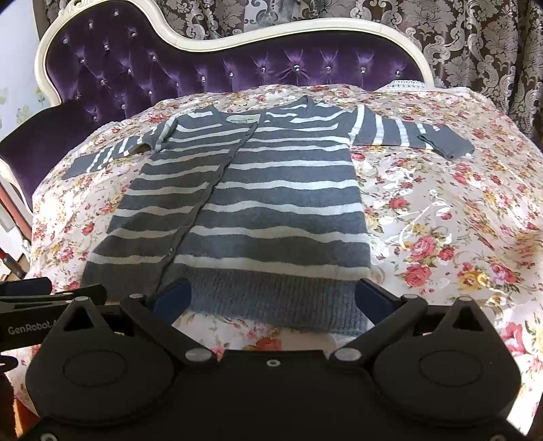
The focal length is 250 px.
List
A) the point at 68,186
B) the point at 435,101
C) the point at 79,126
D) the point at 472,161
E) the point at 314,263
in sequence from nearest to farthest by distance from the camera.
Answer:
1. the point at 314,263
2. the point at 472,161
3. the point at 68,186
4. the point at 435,101
5. the point at 79,126

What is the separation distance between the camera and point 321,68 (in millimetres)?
569

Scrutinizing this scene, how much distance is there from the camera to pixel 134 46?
55.4 centimetres

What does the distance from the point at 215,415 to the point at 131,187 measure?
36.5 centimetres

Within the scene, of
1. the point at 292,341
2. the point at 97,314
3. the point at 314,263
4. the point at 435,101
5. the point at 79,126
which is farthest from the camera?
the point at 79,126

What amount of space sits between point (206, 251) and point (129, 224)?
0.129 meters

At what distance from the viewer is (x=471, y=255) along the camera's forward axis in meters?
0.149

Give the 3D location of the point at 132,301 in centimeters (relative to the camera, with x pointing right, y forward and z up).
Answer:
(-5.3, 8.0, -2.9)

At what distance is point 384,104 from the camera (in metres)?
0.473

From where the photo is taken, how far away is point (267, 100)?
530mm

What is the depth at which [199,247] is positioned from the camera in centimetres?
23.6

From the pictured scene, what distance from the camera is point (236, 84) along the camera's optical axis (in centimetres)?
64.2

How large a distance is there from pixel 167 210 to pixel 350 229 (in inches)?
8.30

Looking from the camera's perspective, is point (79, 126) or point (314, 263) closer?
point (314, 263)

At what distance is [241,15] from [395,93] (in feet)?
1.549

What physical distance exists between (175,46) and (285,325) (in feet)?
2.656

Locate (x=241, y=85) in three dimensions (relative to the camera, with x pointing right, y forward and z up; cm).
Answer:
(-9.4, 64.3, 38.7)

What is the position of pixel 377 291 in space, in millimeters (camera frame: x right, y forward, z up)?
(46, 103, -31)

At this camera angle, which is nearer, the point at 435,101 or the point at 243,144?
the point at 243,144

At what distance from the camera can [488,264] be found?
13.3 centimetres

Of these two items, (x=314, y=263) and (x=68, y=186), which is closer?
(x=314, y=263)

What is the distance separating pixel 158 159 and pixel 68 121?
518 millimetres

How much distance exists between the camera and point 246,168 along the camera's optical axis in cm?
32.1
